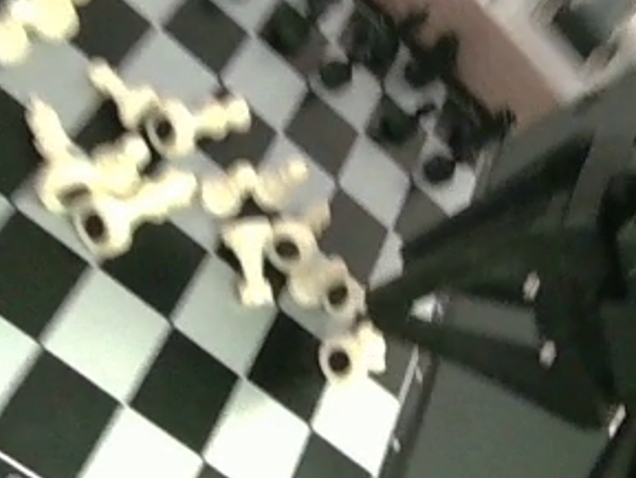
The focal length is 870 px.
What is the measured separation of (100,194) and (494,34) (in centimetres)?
22.4

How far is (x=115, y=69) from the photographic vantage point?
30.6 cm

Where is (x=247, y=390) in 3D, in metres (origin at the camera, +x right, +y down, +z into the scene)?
(-0.024, 0.051, 0.297)

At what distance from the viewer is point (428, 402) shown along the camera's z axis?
34.7 cm

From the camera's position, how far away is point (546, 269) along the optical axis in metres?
0.229

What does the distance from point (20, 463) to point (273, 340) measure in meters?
0.098

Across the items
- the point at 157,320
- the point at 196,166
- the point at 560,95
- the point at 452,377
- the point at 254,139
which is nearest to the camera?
the point at 157,320

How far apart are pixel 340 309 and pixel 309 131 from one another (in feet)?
0.256

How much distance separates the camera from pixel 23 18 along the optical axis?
11.29 inches

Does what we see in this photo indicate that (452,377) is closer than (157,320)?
No

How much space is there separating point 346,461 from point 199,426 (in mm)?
60

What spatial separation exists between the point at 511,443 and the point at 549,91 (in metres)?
0.168

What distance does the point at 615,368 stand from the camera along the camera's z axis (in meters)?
0.227

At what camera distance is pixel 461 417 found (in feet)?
1.229

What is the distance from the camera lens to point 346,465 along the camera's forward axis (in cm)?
31.2

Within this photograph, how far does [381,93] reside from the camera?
39.1 cm

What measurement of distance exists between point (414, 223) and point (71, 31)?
0.534 ft

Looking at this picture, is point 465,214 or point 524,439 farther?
point 524,439

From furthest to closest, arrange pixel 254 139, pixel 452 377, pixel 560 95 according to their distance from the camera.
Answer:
pixel 560 95
pixel 452 377
pixel 254 139

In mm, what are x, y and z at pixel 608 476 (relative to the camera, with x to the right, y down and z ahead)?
(140, 114, 421)

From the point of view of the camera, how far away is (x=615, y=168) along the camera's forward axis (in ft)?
0.785

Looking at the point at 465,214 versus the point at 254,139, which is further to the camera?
the point at 254,139

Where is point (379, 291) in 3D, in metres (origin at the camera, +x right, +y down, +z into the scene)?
(0.020, 0.016, 0.276)
